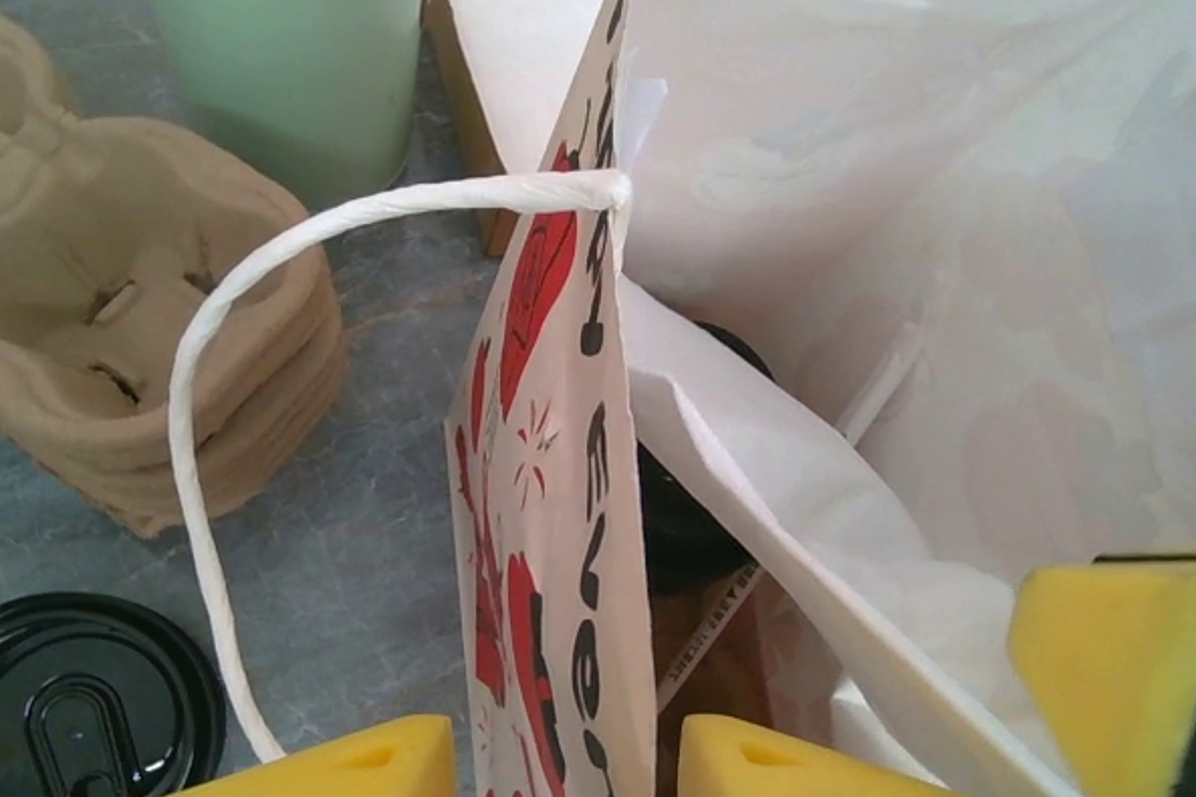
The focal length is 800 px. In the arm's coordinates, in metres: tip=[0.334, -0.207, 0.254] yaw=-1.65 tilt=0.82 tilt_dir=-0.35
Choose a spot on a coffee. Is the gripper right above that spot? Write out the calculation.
Coffee: pixel (684, 529)
Spot straight below the gripper: (402, 741)
Gap right in the picture: about 0.069 m
Gap up in the picture: about 0.060 m
Picture right, in the arm's axes = (cos(yaw), sin(yaw)) = (cos(-1.65), sin(-1.65)) = (-0.079, -0.997)
Picture up, in the arm's axes = (-sin(yaw), cos(yaw)) = (0.997, -0.079)
Move = gap right * picture right + gap up * picture up = 0.069 * (-0.079, -0.997) + 0.060 * (0.997, -0.079) = (0.054, -0.074) m
New position = tip + move = (0.334, -0.207) + (0.054, -0.074) = (0.388, -0.281) m
Distance to move = sqrt(0.054^2 + (-0.074)^2) = 0.092 m
Lined up (within 0.02 m)? 0.092 >= 0.02, so no
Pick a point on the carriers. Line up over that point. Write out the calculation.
Carriers: pixel (103, 360)
Spot straight below the gripper: (402, 741)
Gap right in the picture: about -0.111 m
Gap up in the picture: about 0.121 m
Picture right, in the arm's axes = (cos(yaw), sin(yaw)) = (cos(-1.65), sin(-1.65)) = (-0.079, -0.997)
Picture up, in the arm's axes = (-sin(yaw), cos(yaw)) = (0.997, -0.079)
Move = gap right * picture right + gap up * picture up = -0.111 * (-0.079, -0.997) + 0.121 * (0.997, -0.079) = (0.129, 0.101) m
New position = tip + move = (0.334, -0.207) + (0.129, 0.101) = (0.463, -0.106) m
Distance to move = sqrt(0.129^2 + 0.101^2) = 0.164 m
Lined up already (within 0.02 m)? 0.164 >= 0.02, so no
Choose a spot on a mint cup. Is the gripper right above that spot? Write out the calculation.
Mint cup: pixel (293, 57)
Spot straight below the gripper: (402, 741)
Gap right in the picture: about -0.061 m
Gap up in the picture: about 0.236 m
Picture right, in the arm's axes = (cos(yaw), sin(yaw)) = (cos(-1.65), sin(-1.65)) = (-0.079, -0.997)
Picture up, in the arm's axes = (-sin(yaw), cos(yaw)) = (0.997, -0.079)
Move = gap right * picture right + gap up * picture up = -0.061 * (-0.079, -0.997) + 0.236 * (0.997, -0.079) = (0.240, 0.042) m
New position = tip + move = (0.334, -0.207) + (0.240, 0.042) = (0.574, -0.165) m
Distance to move = sqrt(0.240^2 + 0.042^2) = 0.244 m
Lined up (within 0.02 m)? 0.244 >= 0.02, so no
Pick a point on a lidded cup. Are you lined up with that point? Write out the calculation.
Lidded cup: pixel (51, 731)
Spot straight below the gripper: (402, 741)
Gap right in the picture: about -0.114 m
Gap up in the picture: about 0.004 m
Picture right, in the arm's axes = (cos(yaw), sin(yaw)) = (cos(-1.65), sin(-1.65)) = (-0.079, -0.997)
Picture up, in the arm's axes = (-sin(yaw), cos(yaw)) = (0.997, -0.079)
Move = gap right * picture right + gap up * picture up = -0.114 * (-0.079, -0.997) + 0.004 * (0.997, -0.079) = (0.013, 0.113) m
New position = tip + move = (0.334, -0.207) + (0.013, 0.113) = (0.347, -0.094) m
Distance to move = sqrt(0.013^2 + 0.113^2) = 0.114 m
Lined up (within 0.02 m)? 0.114 >= 0.02, so no
